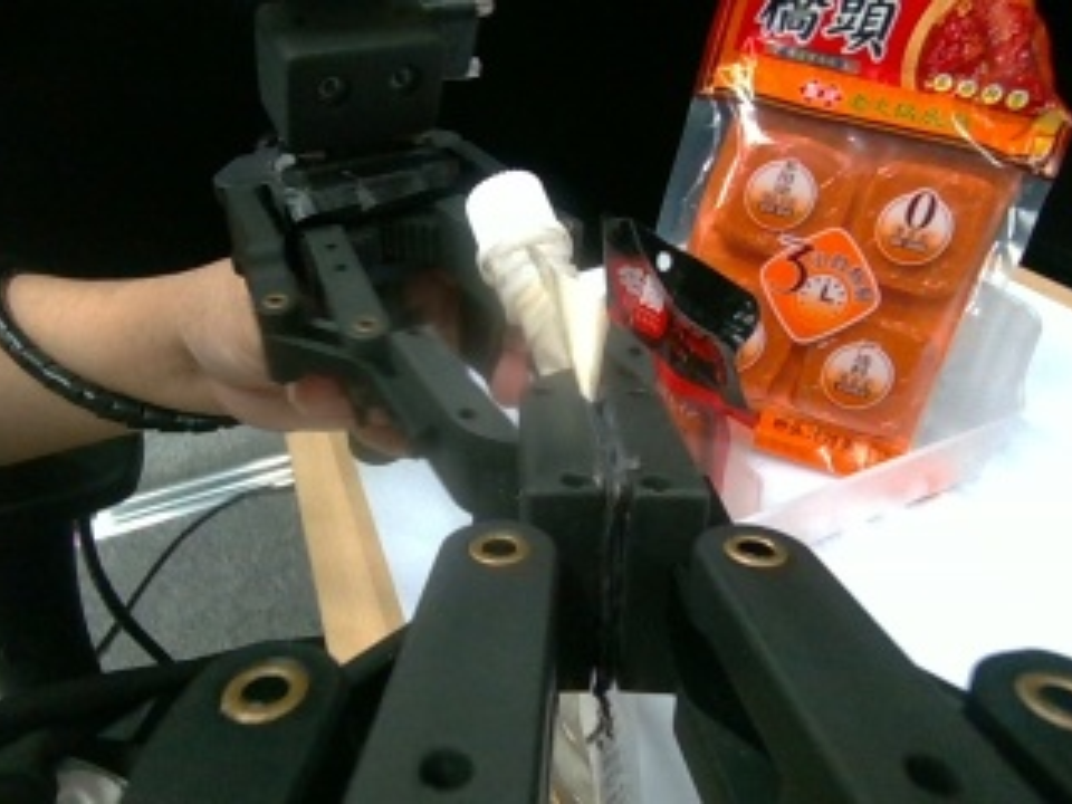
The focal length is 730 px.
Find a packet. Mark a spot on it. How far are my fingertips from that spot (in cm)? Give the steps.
Where the fingertips would meet: pixel (568, 443), depth ≈ 11.2 cm
Packet: pixel (879, 125), depth ≈ 36.7 cm
Ahead = object depth − fingertip depth = 36.7 − 11.2 = 25.5 cm
Right of the fingertips ≈ 17.8 cm
Down from the fingertips ≈ -14.6 cm
Distance = √(ahead² + right² + down²) = √(25.5² + 17.8² + (-14.6)²) = 34.4 cm
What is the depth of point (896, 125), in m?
0.36
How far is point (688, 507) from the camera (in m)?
0.08
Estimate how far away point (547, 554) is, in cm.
7.2
